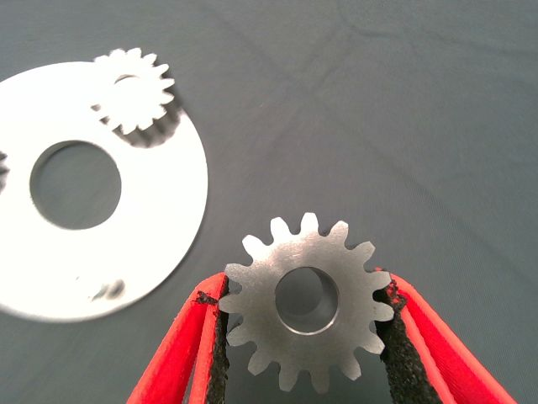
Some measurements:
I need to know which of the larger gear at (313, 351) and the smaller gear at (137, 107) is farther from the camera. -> When the larger gear at (313, 351) and the smaller gear at (137, 107) are compared by camera distance, the farther is the smaller gear.
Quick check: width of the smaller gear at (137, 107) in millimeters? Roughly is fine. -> Edge to edge, the smaller gear at (137, 107) spans 37 mm.
